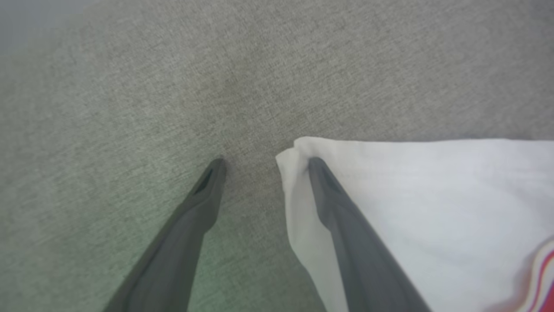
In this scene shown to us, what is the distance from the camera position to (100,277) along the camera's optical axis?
0.307ft

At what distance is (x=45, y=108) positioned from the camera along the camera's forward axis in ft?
0.32

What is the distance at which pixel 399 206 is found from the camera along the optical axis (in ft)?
0.32

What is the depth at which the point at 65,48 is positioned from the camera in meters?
0.10

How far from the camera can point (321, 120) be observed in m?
0.10

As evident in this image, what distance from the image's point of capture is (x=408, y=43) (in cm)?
10.4

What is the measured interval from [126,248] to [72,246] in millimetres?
27

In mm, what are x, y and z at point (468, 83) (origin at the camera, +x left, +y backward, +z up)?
(-96, -104, 33)

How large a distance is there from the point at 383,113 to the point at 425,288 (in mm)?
85

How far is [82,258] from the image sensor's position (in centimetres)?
9.4

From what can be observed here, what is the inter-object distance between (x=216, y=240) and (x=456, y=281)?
115 mm

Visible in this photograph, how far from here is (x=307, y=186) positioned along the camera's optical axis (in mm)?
99

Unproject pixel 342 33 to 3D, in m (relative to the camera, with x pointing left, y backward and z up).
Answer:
(-0.032, -0.103, 0.056)

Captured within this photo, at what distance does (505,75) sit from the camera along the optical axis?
105 millimetres

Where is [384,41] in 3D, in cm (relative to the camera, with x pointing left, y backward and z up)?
(-5.3, -10.3, 5.2)

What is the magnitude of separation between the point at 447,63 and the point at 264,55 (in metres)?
0.09

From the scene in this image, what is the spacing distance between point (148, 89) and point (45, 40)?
0.212 ft

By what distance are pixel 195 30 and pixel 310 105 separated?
0.07 m
